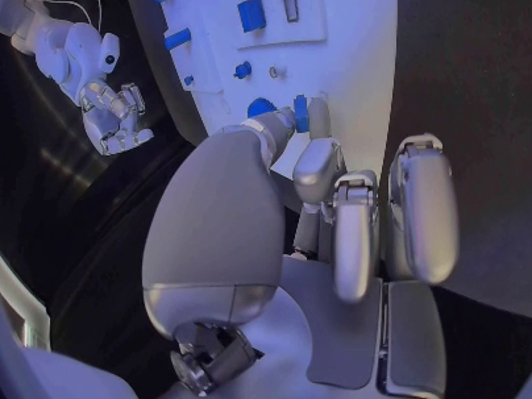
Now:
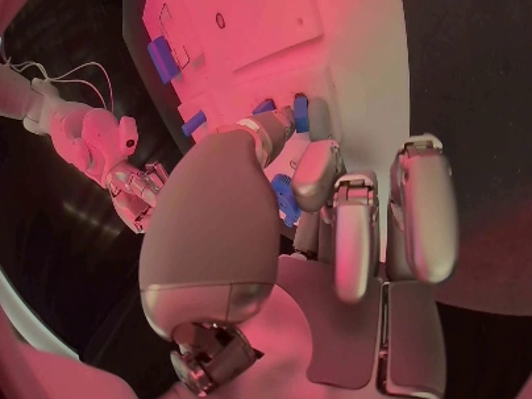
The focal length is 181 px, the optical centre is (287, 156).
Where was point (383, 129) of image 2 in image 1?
[372, 28]
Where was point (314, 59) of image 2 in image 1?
out of view
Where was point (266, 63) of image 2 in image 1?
out of view
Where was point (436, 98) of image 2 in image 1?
out of view
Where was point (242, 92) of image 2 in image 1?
out of view
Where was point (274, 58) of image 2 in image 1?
out of view
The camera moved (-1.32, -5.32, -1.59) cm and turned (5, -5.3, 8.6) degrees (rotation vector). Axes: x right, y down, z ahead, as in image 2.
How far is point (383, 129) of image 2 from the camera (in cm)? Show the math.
Match in image 1: (372, 28)
Lens distortion: too large to triangulate
Depth by eye ≈ 11.9 cm
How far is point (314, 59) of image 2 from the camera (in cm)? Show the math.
Match in image 1: out of view, so can't triangulate
Depth by eye ≈ 12.1 cm
